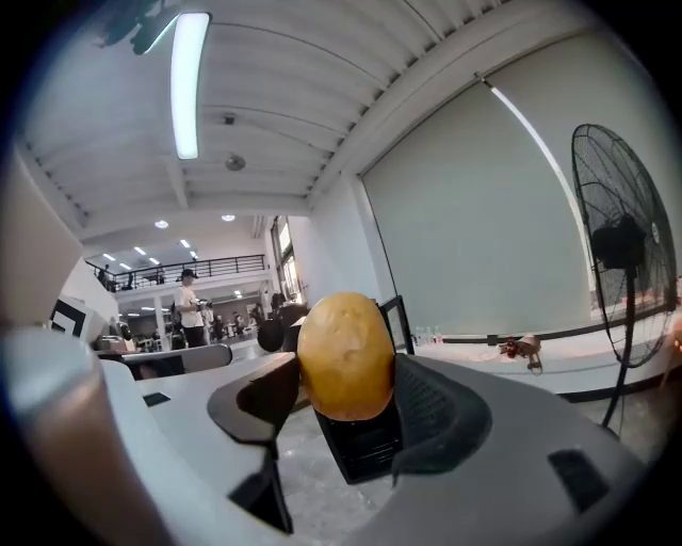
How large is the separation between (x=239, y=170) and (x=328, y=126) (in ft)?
3.791

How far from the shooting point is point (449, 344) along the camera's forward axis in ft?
4.578

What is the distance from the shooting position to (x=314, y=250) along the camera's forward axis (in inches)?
121.35

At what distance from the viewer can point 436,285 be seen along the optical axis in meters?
1.505

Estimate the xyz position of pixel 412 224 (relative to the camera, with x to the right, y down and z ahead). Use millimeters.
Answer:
(748, -549, 1622)

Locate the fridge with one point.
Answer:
[368,443]

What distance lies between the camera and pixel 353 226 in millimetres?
2064

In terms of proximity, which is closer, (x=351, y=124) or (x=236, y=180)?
(x=351, y=124)

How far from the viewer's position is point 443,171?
4.053 feet

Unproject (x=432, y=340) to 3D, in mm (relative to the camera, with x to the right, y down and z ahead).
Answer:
(959, 702, 1558)

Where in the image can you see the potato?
[346,357]

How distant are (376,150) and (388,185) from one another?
0.496 metres

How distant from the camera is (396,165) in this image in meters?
1.627

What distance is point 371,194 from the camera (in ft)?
6.657

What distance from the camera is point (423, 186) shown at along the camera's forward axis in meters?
1.435

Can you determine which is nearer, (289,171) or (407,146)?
(407,146)

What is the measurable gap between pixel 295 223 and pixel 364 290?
2.700 meters

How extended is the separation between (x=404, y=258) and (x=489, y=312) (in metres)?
1.021

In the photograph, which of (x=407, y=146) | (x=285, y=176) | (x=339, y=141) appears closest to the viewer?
(x=407, y=146)
